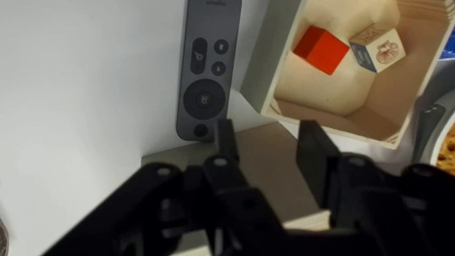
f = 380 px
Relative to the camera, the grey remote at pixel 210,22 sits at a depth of 33.1cm.
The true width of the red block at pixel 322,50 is 3.9cm.
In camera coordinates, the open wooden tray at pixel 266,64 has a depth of 31.6cm.
